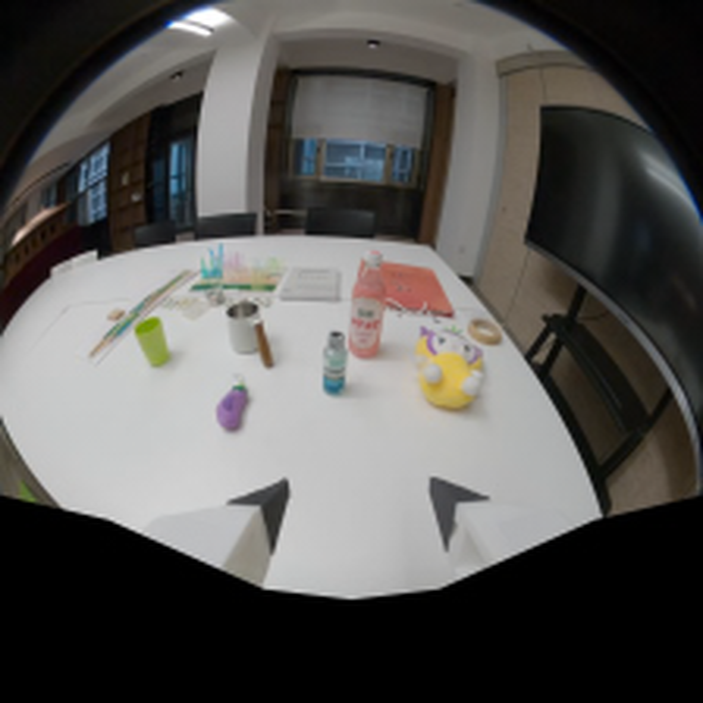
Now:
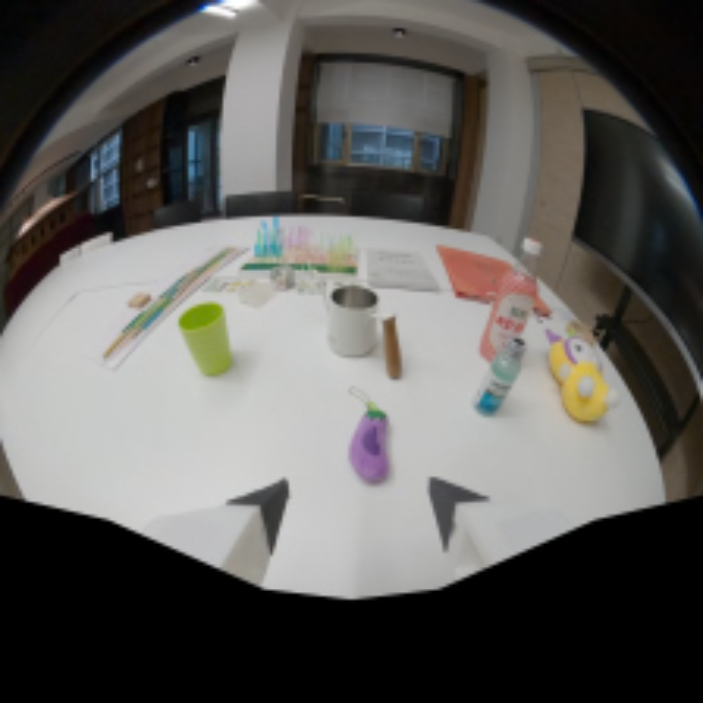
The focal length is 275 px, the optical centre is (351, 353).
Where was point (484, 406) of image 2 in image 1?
[329, 389]
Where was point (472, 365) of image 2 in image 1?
hidden
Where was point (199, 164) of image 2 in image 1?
[181, 178]
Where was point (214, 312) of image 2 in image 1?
[155, 323]
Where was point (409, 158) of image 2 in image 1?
[381, 171]
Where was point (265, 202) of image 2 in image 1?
[228, 224]
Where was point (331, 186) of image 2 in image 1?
[305, 201]
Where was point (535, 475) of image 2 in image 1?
[363, 445]
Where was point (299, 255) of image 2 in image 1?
[234, 277]
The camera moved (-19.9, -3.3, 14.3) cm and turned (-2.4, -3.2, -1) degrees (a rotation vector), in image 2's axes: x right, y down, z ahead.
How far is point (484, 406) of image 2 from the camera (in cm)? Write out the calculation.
In image 1: (329, 389)
Lens distortion: too large to triangulate
Depth by eye ≈ 33.9 cm
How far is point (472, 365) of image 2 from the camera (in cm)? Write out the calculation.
In image 1: hidden, so can't triangulate
Depth by eye ≈ 42.8 cm
